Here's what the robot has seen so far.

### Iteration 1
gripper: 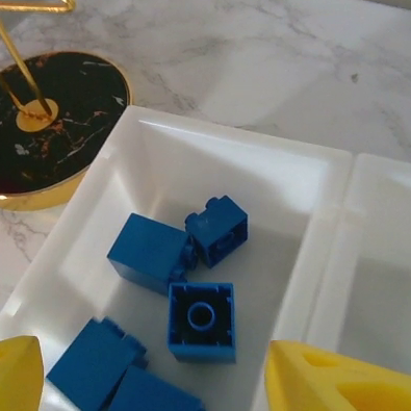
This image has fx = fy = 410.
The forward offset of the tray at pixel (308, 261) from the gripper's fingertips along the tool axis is 72 millimeters.

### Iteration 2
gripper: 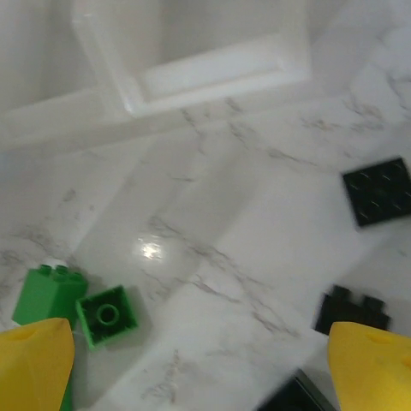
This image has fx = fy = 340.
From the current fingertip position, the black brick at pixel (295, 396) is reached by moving 48 millimeters right, 86 millimeters down and 45 millimeters forward.

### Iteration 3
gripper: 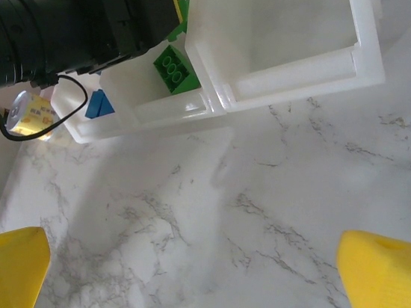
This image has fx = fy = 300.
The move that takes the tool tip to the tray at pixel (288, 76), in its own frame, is 70 millimeters right, 18 millimeters up and 144 millimeters forward.

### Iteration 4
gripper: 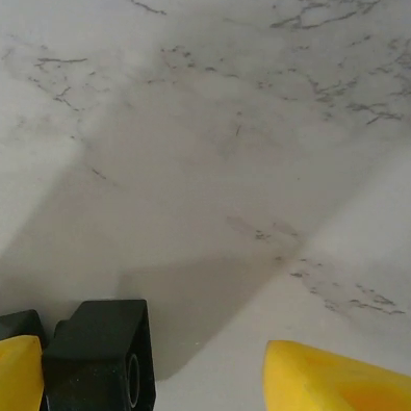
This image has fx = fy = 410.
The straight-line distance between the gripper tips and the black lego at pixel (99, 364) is 13 millimeters.
